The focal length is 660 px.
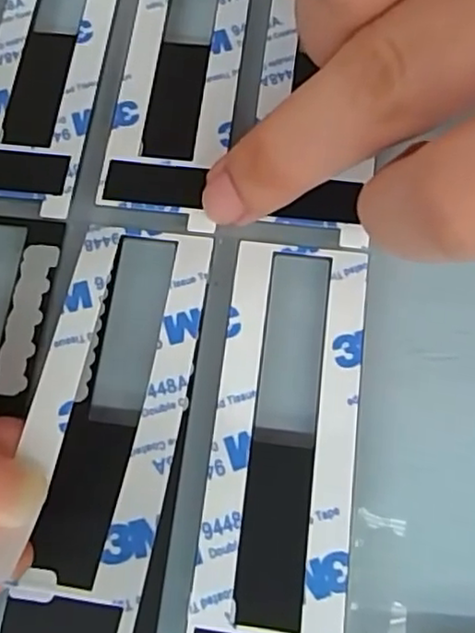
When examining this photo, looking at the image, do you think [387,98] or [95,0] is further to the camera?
[95,0]

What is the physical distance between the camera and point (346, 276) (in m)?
0.137

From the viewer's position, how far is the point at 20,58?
0.158m

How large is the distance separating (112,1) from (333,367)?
0.349 ft

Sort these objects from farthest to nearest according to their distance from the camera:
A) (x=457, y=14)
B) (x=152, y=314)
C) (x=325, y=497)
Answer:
(x=152, y=314)
(x=325, y=497)
(x=457, y=14)

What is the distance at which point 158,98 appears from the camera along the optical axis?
154 millimetres

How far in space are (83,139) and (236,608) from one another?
0.104m

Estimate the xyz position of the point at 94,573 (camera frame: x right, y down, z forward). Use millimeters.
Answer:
(-22, 40, 102)

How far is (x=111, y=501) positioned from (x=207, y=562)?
0.023 m

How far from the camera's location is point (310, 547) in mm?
121

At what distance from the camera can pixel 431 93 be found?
94 mm

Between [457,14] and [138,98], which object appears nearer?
[457,14]

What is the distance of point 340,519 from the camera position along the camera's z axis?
0.401 ft

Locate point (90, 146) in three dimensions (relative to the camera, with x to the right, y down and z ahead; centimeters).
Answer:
(-3.3, -3.9, 15.0)

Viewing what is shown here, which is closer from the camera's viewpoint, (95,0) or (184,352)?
(184,352)

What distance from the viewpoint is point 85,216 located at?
0.144 metres

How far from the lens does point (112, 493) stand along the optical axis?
112mm

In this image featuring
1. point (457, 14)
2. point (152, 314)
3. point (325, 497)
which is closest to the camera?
point (457, 14)

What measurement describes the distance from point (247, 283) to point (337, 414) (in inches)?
1.27

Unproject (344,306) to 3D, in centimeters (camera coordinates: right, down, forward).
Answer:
(2.2, -0.2, 13.6)

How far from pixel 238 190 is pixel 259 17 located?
59 mm

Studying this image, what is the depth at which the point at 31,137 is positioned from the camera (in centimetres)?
15.1

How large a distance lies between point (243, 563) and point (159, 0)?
0.132 metres
